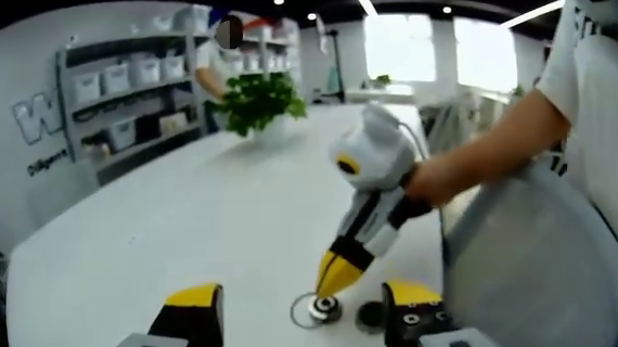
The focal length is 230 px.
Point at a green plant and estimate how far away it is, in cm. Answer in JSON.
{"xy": [254, 99], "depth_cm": 78.4}
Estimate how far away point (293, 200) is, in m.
0.517
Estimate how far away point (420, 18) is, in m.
3.631
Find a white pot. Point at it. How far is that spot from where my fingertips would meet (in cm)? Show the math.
Where the fingertips would meet: at (303, 286), depth ≈ 11.6 cm
White pot: at (271, 137), depth ≈ 88.2 cm
Ahead = object depth − fingertip depth = 88.2 − 11.6 = 76.6 cm
Right of the fingertips ≈ -10.2 cm
Down from the fingertips ≈ -21.7 cm
Distance = √(ahead² + right² + down²) = √(76.6² + (-10.2)² + (-21.7)²) = 80.3 cm
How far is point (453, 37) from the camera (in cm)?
345.8
